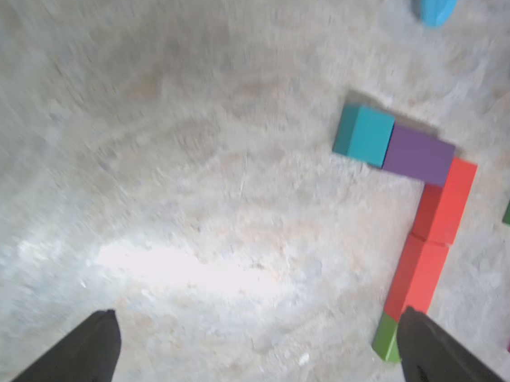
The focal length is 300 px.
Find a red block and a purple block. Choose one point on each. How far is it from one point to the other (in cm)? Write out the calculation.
Red block: at (444, 200), depth ~ 21.1 cm
Purple block: at (420, 157), depth ~ 19.5 cm
Offset in the image plane ~ 3.8 cm
Depth offset = 21.1 - 19.5 = 1.6 cm
Total distance = sqrt(offset in the image plane**2 + depth offset**2) = sqrt(3.8**2 + 1.6**2) = 4.1 cm
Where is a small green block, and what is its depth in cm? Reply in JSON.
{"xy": [387, 332], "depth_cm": 22.3}
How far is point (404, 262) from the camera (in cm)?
22.2
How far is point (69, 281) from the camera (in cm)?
14.5
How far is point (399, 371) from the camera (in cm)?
24.8
